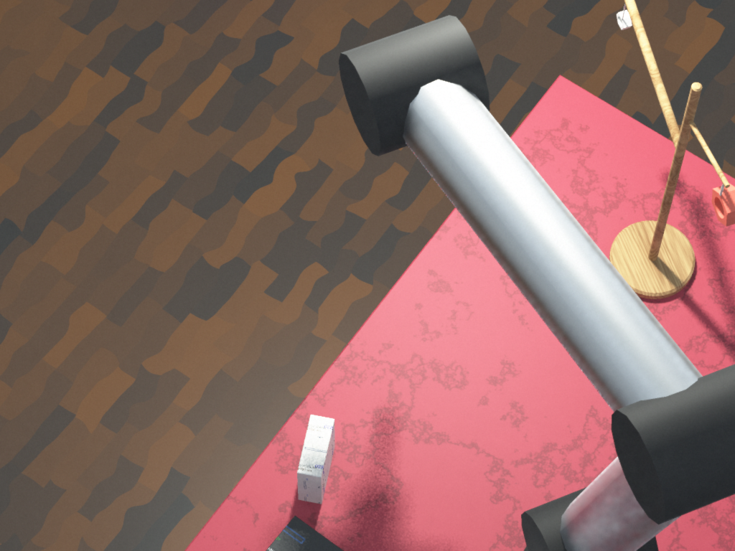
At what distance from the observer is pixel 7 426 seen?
3465 mm

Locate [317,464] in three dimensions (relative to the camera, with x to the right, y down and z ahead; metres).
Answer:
(-0.057, 0.215, 2.642)

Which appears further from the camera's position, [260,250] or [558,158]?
[260,250]

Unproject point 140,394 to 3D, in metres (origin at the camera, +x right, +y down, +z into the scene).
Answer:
(-0.342, 0.179, 3.490)

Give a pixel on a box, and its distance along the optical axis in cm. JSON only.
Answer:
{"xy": [316, 459], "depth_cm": 264.5}

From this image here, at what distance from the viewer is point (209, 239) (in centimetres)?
361.0

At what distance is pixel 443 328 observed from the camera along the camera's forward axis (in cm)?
281.5

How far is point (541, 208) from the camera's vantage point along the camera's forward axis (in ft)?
6.976

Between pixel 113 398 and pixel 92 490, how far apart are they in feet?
0.492

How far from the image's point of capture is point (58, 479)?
342.7 cm

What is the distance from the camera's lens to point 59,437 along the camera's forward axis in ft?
11.344

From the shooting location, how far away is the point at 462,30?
2232mm

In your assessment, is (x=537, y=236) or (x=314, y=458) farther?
(x=314, y=458)

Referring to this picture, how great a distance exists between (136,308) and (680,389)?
5.464 ft

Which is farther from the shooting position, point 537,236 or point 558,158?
point 558,158

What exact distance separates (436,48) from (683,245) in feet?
2.400

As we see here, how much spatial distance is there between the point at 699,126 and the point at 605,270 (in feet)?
5.459

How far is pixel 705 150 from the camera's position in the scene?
2.516 metres
